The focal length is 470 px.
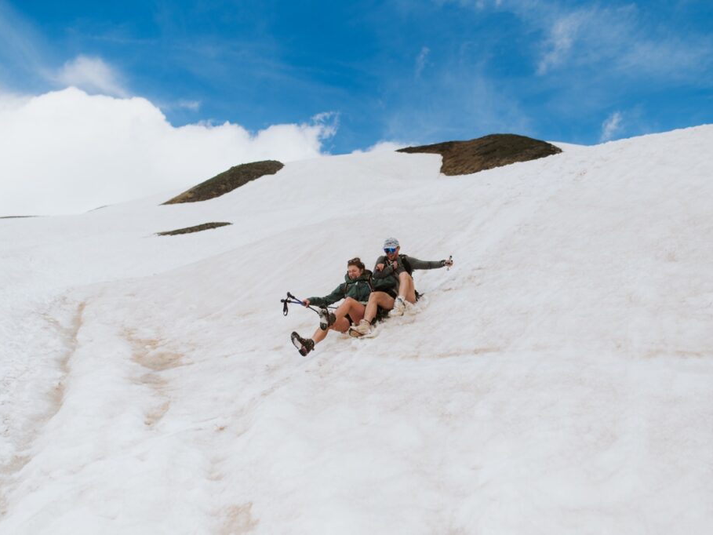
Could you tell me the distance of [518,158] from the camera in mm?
42097

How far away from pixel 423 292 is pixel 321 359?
2646 mm

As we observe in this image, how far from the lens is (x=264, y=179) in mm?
46186

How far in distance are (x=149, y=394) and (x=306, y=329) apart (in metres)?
3.23

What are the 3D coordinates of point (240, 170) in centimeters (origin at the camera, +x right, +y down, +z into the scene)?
(-1218, -1018, 4994)

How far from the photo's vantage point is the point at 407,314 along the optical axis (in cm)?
779

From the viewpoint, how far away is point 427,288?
9079 millimetres

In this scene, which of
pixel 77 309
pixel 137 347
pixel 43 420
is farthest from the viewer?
pixel 77 309

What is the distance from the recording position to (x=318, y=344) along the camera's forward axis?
799 centimetres

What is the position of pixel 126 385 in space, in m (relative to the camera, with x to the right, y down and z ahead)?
(-3.56, 1.83, 7.43)

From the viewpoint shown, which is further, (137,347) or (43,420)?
(137,347)

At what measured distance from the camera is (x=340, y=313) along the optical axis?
7675 mm

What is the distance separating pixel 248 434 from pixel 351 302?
3.00 metres

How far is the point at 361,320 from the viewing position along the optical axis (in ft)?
25.2

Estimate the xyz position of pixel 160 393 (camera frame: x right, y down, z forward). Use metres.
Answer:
(-3.01, 1.94, 7.34)

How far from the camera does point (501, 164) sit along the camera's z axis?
41786mm

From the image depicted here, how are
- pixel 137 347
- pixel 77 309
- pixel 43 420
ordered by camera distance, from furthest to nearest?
pixel 77 309, pixel 137 347, pixel 43 420

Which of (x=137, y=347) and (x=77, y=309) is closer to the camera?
(x=137, y=347)

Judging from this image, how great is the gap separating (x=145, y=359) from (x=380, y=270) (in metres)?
4.95

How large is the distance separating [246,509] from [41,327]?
909 cm

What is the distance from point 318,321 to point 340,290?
1.73 m

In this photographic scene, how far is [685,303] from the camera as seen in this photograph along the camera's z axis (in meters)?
5.25
